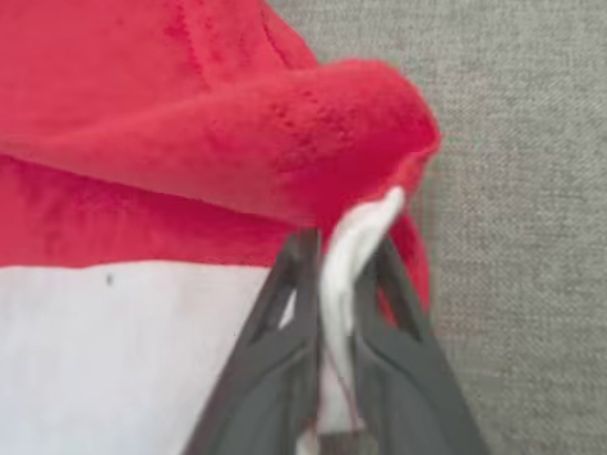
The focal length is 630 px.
I need to know if the surface at 491,77 is closer than 200mm to the camera. Answer yes or no.
=> yes
What distance separates the surface at 559,308 from the camera, in mm? Reply in plain English.
=> Looks like 104mm.
Find the depth of the surface at 82,445. Measure in mm. Reply in plain English.
=> 111mm or so.
How far into the scene is the surface at 45,348, counting from the camera, in mm? Reply in plain English.
=> 118mm from the camera.
